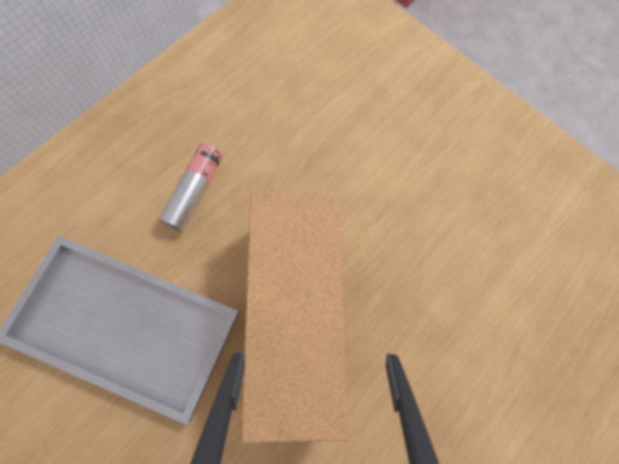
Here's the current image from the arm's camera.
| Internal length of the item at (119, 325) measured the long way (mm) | 134 |
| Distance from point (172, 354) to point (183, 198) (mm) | 114 |
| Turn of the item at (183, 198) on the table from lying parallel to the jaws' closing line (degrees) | 68 |
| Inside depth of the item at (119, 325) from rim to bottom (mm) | 8 |
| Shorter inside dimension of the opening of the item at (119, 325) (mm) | 70 |
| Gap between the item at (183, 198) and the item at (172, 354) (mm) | 37 |
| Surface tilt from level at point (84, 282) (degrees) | 0 |
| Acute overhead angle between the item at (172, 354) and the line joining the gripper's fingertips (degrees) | 22 |
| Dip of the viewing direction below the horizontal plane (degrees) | 74 |
